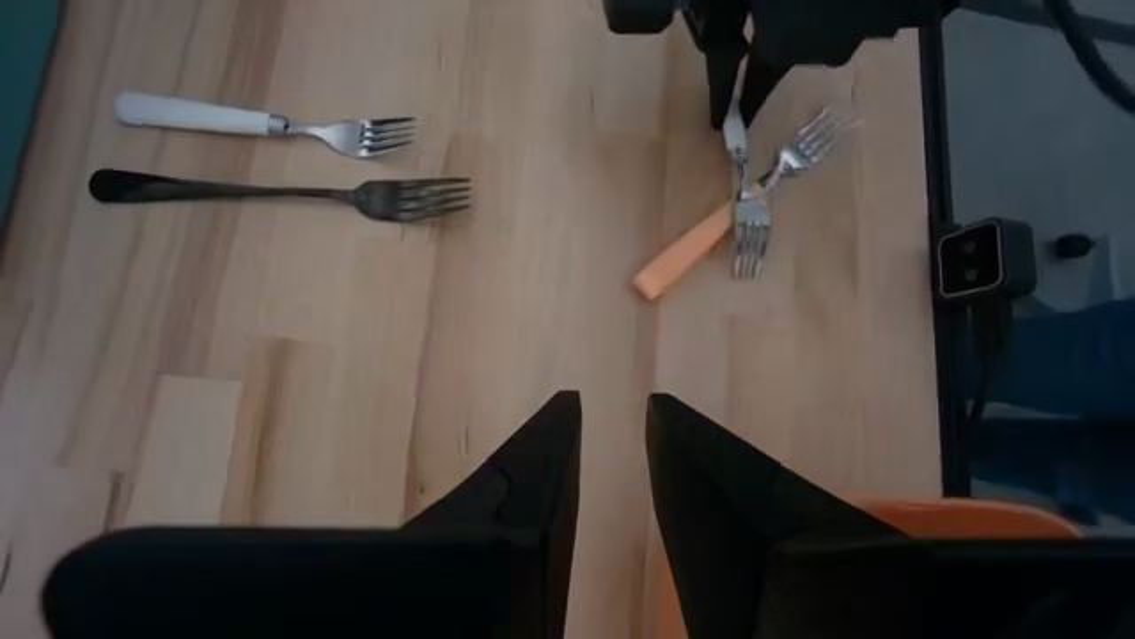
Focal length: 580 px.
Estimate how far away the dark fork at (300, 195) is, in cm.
32.0
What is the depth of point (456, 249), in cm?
34.8
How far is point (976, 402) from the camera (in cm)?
37.6
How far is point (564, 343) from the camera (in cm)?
34.8
